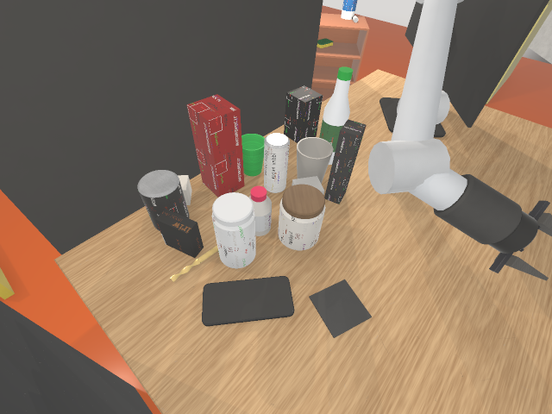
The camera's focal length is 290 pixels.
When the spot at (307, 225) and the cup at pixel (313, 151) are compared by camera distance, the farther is the cup at pixel (313, 151).
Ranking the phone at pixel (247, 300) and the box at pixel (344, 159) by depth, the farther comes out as the box.
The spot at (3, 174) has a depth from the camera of 26.7 inches.
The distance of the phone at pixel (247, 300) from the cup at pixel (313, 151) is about 14.1 inches.
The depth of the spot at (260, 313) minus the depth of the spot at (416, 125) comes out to 3.7 inches.
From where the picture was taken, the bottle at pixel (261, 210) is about 21.0 inches away.
